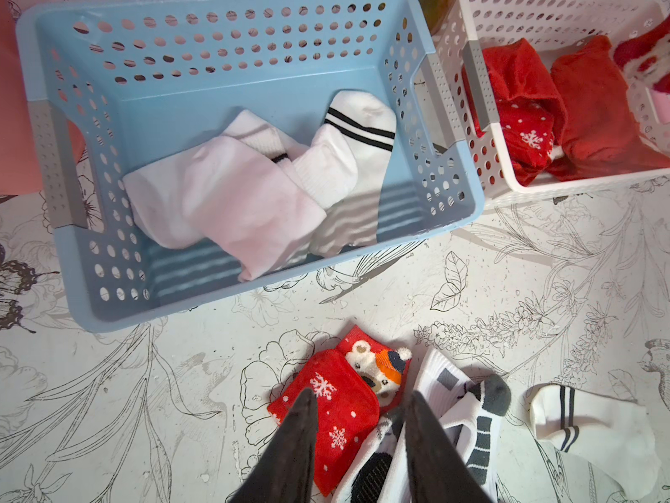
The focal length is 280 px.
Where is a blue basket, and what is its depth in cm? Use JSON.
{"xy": [151, 72], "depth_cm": 24.9}
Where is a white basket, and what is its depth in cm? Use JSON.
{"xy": [556, 25], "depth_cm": 35.2}
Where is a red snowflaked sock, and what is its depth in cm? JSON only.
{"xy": [604, 147], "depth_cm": 33.1}
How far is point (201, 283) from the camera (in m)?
0.253
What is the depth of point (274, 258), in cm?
20.5
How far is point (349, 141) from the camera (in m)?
0.301
